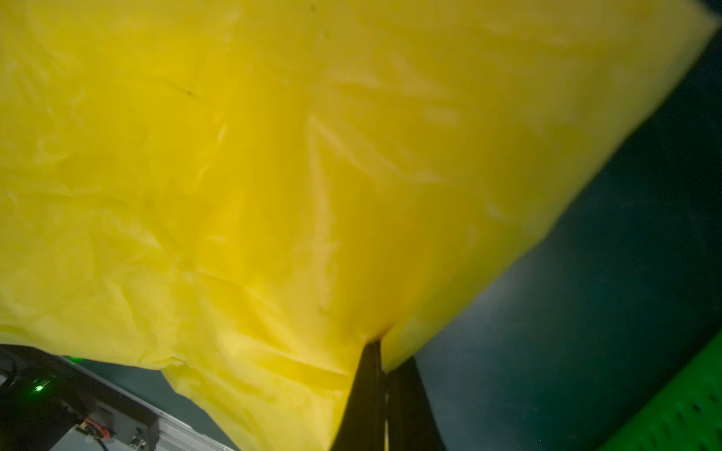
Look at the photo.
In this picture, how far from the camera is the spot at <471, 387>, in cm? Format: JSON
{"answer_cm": 14.2}
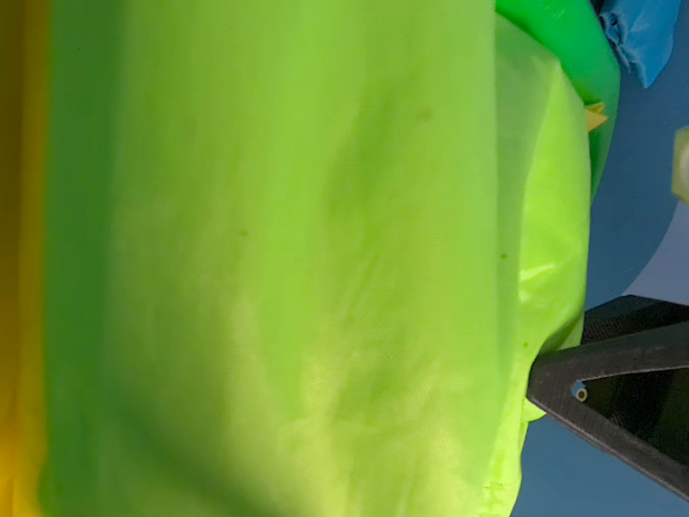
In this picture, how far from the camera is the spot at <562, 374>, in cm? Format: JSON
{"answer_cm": 19.4}
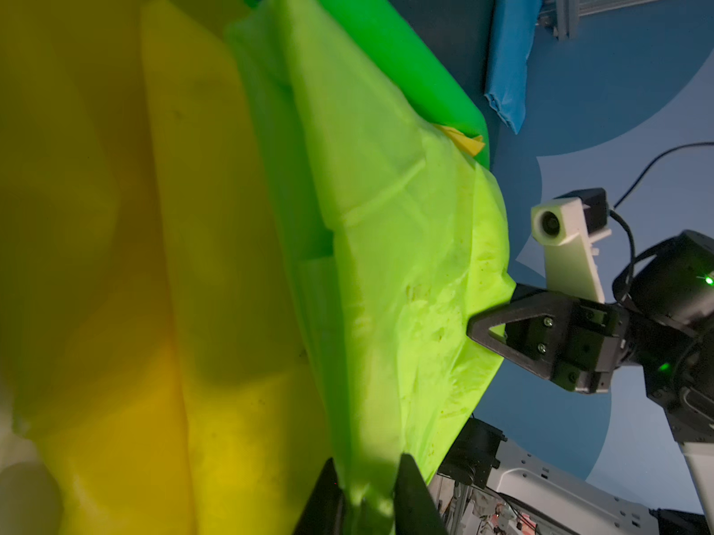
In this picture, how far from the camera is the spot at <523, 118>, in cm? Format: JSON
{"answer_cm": 63.2}
